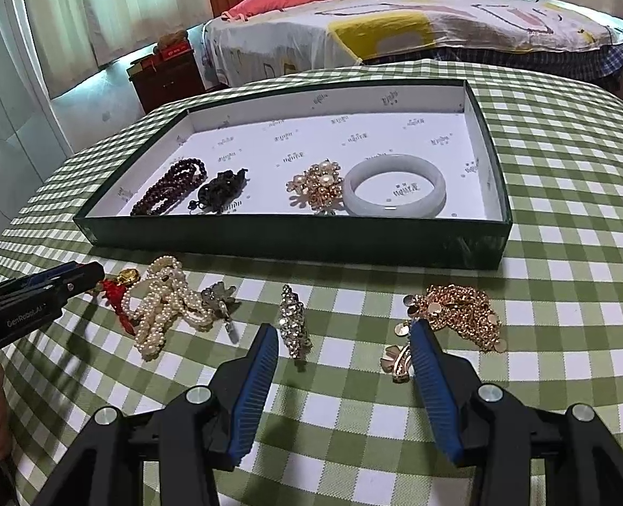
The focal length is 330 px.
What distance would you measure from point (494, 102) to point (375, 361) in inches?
12.35

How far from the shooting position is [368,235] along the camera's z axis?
16.0 cm

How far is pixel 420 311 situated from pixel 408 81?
240 mm

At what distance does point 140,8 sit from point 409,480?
8.869 ft

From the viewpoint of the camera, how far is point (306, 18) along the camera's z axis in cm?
64.0

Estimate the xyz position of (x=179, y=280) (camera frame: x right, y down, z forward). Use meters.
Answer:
(-0.082, 0.017, 0.194)

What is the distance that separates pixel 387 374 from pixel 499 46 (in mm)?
828

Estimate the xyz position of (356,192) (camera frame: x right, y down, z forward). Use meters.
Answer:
(0.031, -0.042, 0.224)

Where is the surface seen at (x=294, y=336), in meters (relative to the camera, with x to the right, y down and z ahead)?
(-0.009, 0.040, 0.153)

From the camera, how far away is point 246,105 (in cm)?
34.9

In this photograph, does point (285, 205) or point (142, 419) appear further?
point (285, 205)

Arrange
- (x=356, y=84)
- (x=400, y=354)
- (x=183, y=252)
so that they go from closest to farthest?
1. (x=400, y=354)
2. (x=183, y=252)
3. (x=356, y=84)

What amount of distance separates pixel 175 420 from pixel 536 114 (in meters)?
0.384

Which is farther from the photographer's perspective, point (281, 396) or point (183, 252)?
point (183, 252)

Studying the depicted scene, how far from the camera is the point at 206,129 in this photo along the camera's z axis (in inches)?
15.14

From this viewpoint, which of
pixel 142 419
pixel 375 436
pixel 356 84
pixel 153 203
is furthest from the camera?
pixel 356 84

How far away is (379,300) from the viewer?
16.2 centimetres

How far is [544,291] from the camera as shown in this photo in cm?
13.8

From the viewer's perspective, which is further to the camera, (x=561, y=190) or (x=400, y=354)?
(x=561, y=190)

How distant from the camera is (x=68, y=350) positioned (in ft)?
0.602

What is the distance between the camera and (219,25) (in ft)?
5.384

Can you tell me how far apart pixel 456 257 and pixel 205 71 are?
2600mm

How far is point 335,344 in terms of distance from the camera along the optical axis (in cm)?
15.1
